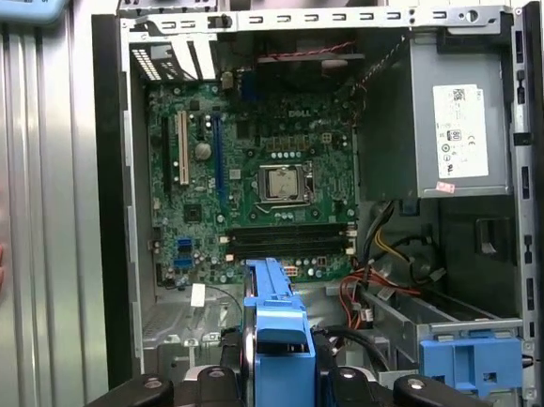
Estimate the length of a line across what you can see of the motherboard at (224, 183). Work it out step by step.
Real size ≈ 24.5 cm
Edge pixels: (151, 186), (354, 179)
Apparent size = sqrt((354 - 151)^2 + (186 - 179)^2) = 203 px
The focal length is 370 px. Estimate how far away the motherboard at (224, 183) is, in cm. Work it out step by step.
Distance from the camera = focal length * real size / apparent size = 370 * 24.5 / 203 = 44.7 cm
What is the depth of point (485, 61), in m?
0.310
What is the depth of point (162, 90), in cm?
44.5
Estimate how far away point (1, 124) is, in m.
0.458
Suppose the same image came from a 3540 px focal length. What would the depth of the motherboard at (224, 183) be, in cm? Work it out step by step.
Distance from the camera = focal length * real size / apparent size = 3540 * 24.5 / 203 = 427.2 cm
